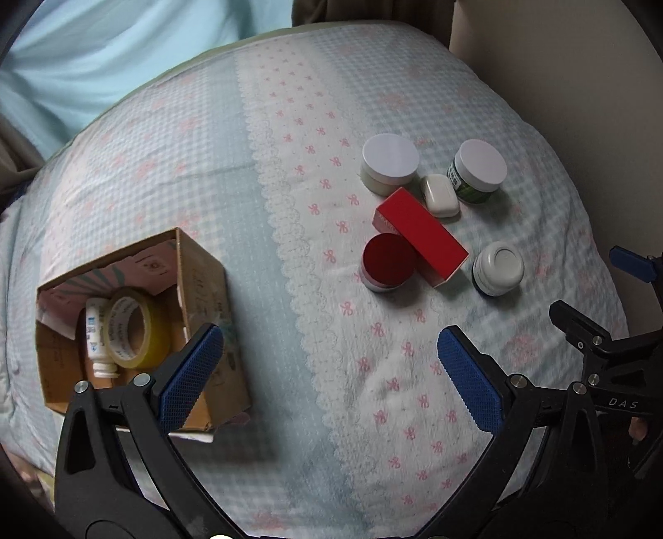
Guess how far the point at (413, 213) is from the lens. Estimated at 25.5 cm.
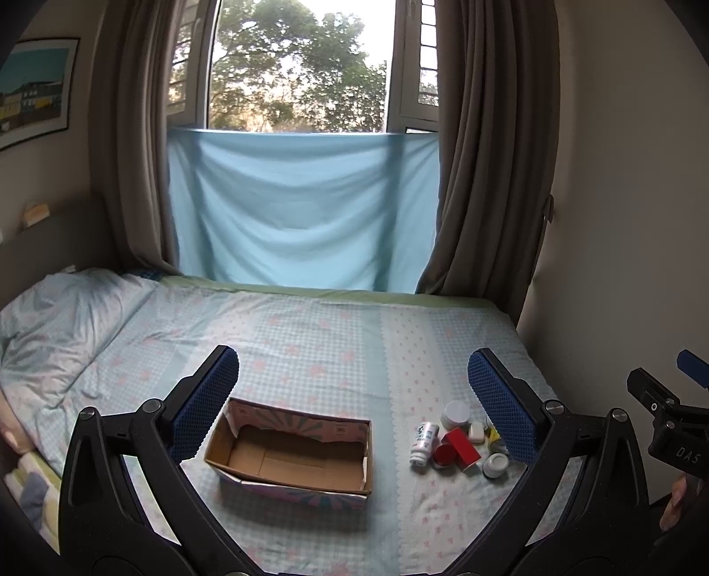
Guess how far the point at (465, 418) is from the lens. Estimated at 56.0 cm.
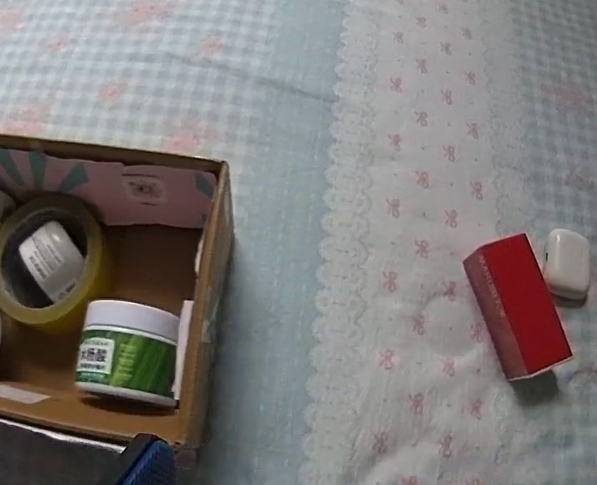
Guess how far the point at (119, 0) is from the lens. Estimated at 47.4 cm.
